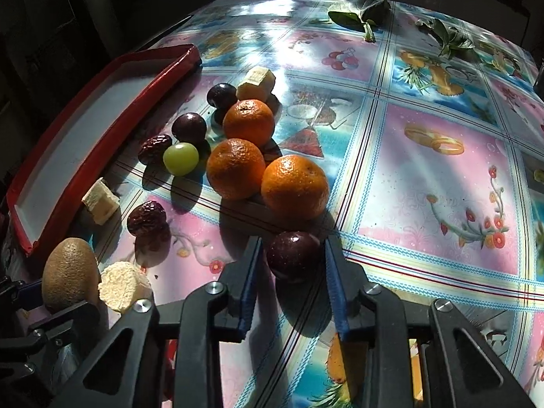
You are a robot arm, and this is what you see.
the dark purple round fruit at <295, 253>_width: 2.6cm.
